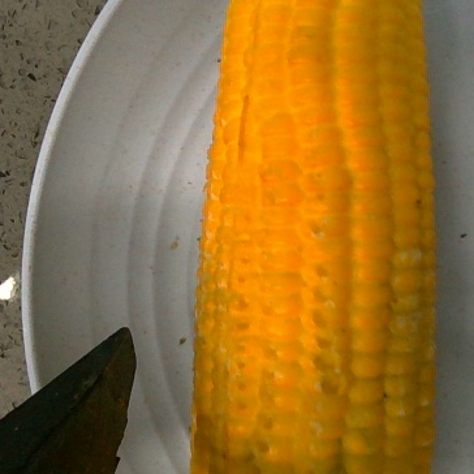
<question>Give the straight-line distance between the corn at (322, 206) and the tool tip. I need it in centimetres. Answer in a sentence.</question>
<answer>The corn at (322, 206) is 3.0 cm away.</answer>
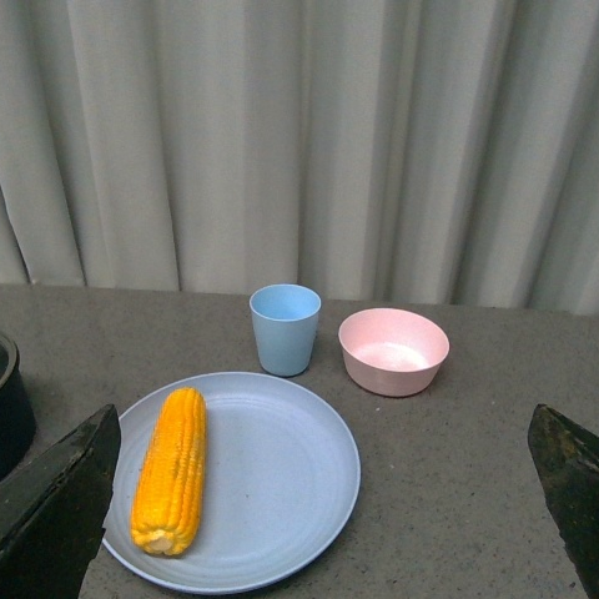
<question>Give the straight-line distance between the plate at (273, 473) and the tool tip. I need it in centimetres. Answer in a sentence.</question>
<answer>The plate is 36.1 cm away.</answer>
